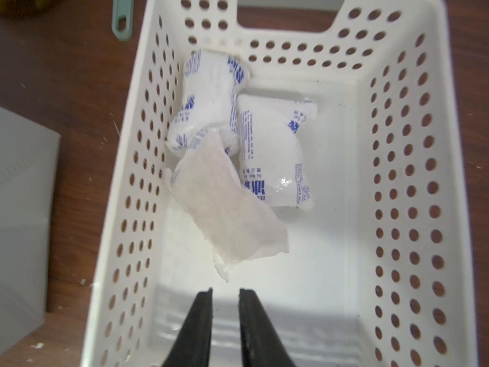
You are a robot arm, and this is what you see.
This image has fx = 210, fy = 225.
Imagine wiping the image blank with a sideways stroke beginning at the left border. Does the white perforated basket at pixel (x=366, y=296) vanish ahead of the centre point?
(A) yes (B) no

B

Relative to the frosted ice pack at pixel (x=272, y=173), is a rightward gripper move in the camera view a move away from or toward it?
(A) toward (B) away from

A

